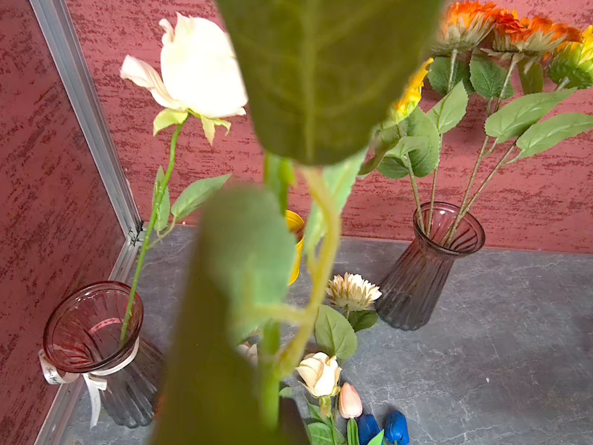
Prompt: Tell me the distance between the camera and the surface at column 511, row 443. (in centimeters) Answer in JSON.
Response: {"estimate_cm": 48.9}

Prompt: Let me know the depth of the surface at column 65, row 304. (in centimeters) Answer in JSON.
Response: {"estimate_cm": 31.7}

Prompt: From where this photo was taken, how far away is the surface at column 351, row 346? (in centimeters) Answer in JSON.
Response: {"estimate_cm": 51.9}

Prompt: checking depth order, the surface at column 114, row 230 or the surface at column 139, row 301 nearer the camera? Answer in JSON.
Response: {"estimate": "surface at column 139, row 301"}

Prompt: What's the depth to the surface at column 461, row 50? (in centimeters) Answer in JSON.
Response: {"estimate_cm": 42.5}

Prompt: Distance of the surface at column 29, row 29 from the lens? (in centimeters) Answer in JSON.
Response: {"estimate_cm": 40.2}

